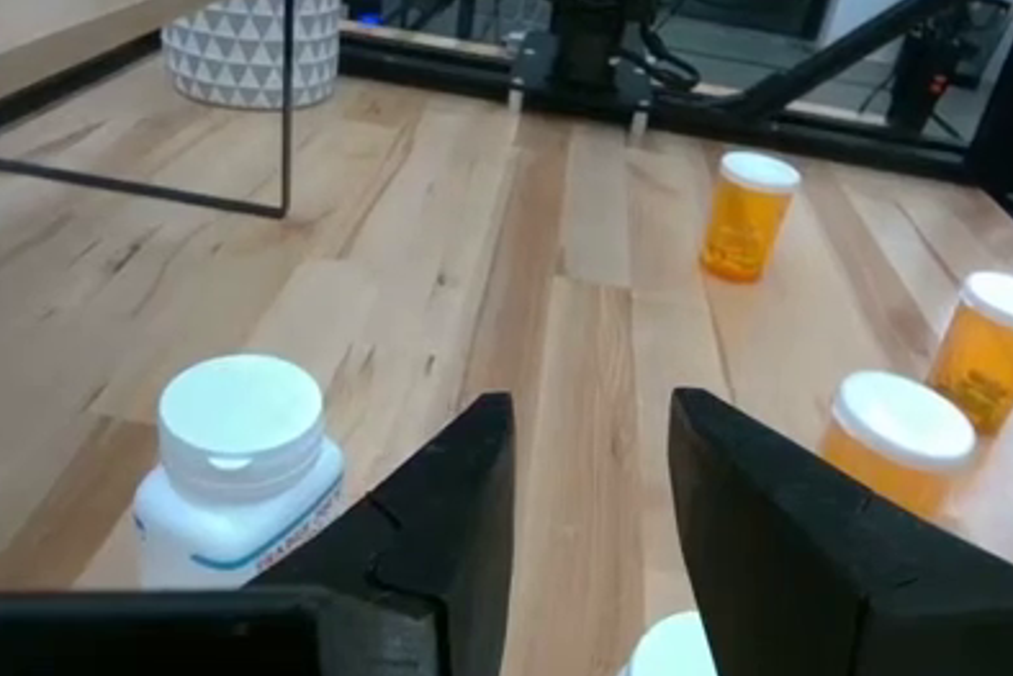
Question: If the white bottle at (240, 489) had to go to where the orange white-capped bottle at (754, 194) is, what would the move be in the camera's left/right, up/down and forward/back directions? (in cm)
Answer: 19.8 centimetres to the right, 9.8 centimetres up and 26.8 centimetres forward

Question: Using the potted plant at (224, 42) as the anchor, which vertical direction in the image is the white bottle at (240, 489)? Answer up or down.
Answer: Down

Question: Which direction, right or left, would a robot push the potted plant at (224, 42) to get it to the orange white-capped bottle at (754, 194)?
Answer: Right

